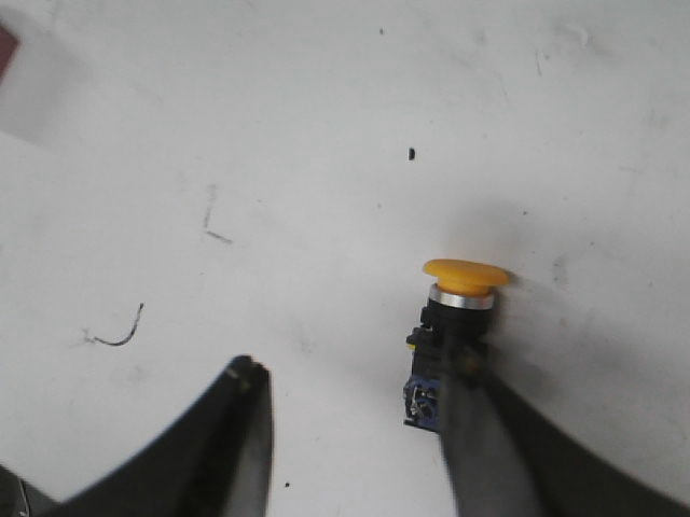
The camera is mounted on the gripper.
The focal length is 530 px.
Question: Taking depth into account, what's the distance between pixel [239, 119] and pixel [18, 372]? Measure in centimetres.
Answer: 22.1 centimeters

Question: Say whether pixel [364, 239] is located less than 37 centimeters from the camera that shot this. Yes or no?
Answer: yes

Question: What's the camera depth reading for pixel [18, 372]? Measure in centimetres.
Answer: 34.5 centimeters

Question: Looking at this photo, what's the depth of pixel [498, 479]? Measure in centimetres.
Answer: 6.8 centimeters

